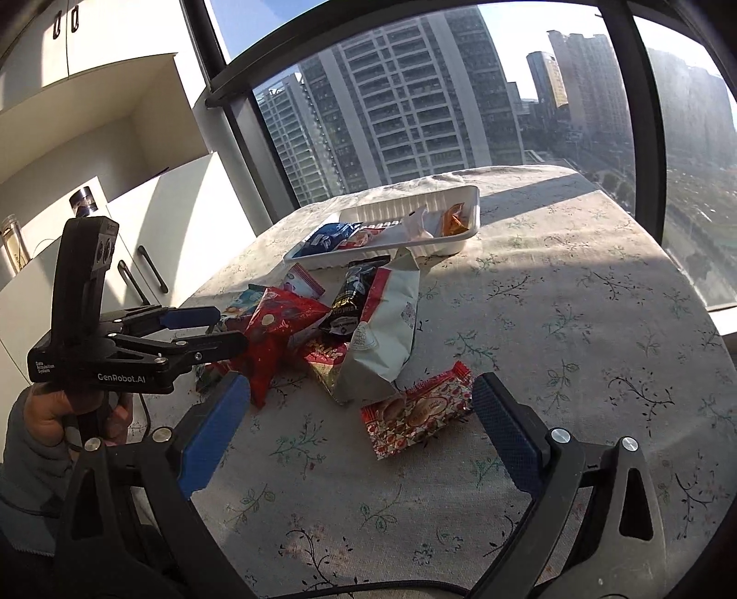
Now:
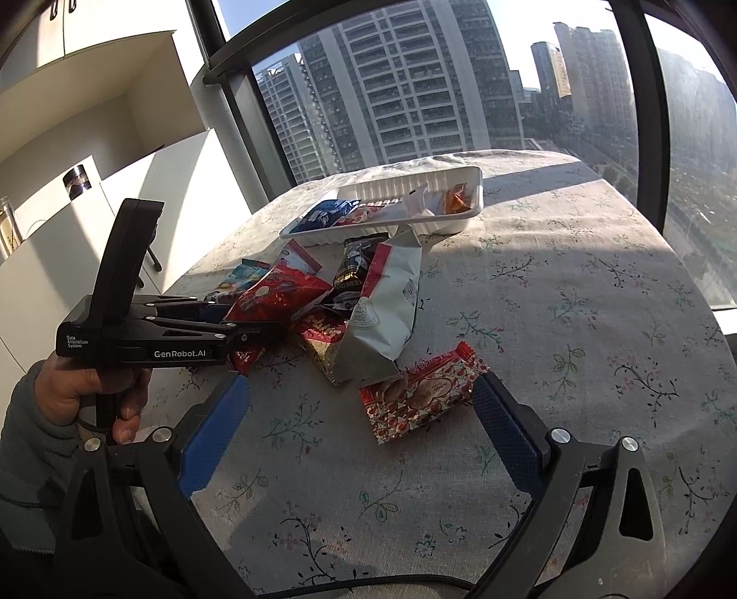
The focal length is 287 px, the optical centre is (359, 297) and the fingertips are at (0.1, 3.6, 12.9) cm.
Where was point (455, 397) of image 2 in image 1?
[450, 415]
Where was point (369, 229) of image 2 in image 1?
[370, 253]
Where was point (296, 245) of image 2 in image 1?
[300, 269]
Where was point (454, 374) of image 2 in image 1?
[450, 393]
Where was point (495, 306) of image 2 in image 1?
[492, 325]
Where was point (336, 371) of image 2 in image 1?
[338, 392]
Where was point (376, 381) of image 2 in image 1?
[376, 401]
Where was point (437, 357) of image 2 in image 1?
[434, 377]
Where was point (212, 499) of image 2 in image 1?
[220, 512]
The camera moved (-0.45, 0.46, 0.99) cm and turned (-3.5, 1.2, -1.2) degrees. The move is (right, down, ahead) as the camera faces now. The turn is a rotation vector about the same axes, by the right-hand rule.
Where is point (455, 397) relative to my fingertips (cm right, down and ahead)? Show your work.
In image 1: (450, 415)
Lens distortion: large, but it has little effect on this depth
With the camera's turn undone = (450, 415) rotated by (3.5, -1.2, 1.2) degrees = (439, 396)
Parallax in x = 439 - 455 = -16 px
Pixels from centre = 439 - 359 = 80 px
Depth = (focal length × move right - pixels from centre × move ahead) / parallax = (287 × (-0.45) - 80 × 0.99) / (-16) = (-129.15 - 79.2) / (-16) = -208.35 / (-16) = 13.0 cm
Right of the camera ≈ 4.7 cm
Down from the camera ≈ 5.0 cm
From the fingertips = (right, down, depth) - fingertips = (4.7, 5.0, 13.0) - (0.1, 3.6, 12.9) = (4.6, 1.4, 0.1) cm
Between the fingers? maybe
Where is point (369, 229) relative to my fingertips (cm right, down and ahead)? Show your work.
In image 1: (370, 253)
Lens distortion: small
With the camera's turn undone = (370, 253) rotated by (3.5, -1.2, 1.2) degrees = (365, 235)
Parallax in y = 235 - 229 = 6 px, too small to triangulate
Depth ≈ 33.0 cm
Right of the camera = (x - centre x) × depth / focal length = (369 - 359) × 33.0 / 287 = 1.1 cm
Down from the camera = (y - centre y) × depth / focal length = (229 - 297) × 33.0 / 287 = -7.8 cm
From the fingertips = (right, down, depth) - fingertips = (1.1, -7.8, 33.0) - (0.1, 3.6, 12.9) = (1.0, -11.4, 20.1) cm
Between the fingers? no
